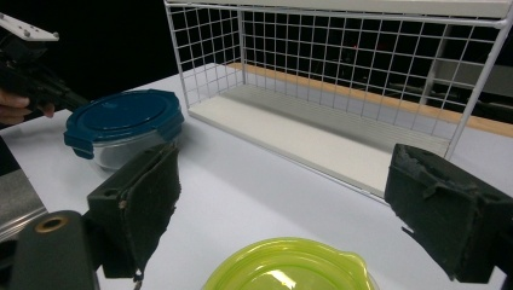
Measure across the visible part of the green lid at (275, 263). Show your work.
Physical size ≈ 8.6 cm
Opposite edges: (222, 263), (364, 263)
Apparent size = 364 - 222 = 142 px
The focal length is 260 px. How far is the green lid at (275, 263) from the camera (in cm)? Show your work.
Depth = focal length * physical size / apparent size = 260 * 8.6 / 142 = 15.7 cm
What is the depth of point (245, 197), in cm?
30.9
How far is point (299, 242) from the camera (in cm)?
17.5
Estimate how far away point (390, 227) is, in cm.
26.6
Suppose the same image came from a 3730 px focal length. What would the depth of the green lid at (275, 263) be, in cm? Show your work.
Depth = focal length * physical size / apparent size = 3730 * 8.6 / 142 = 225.9 cm
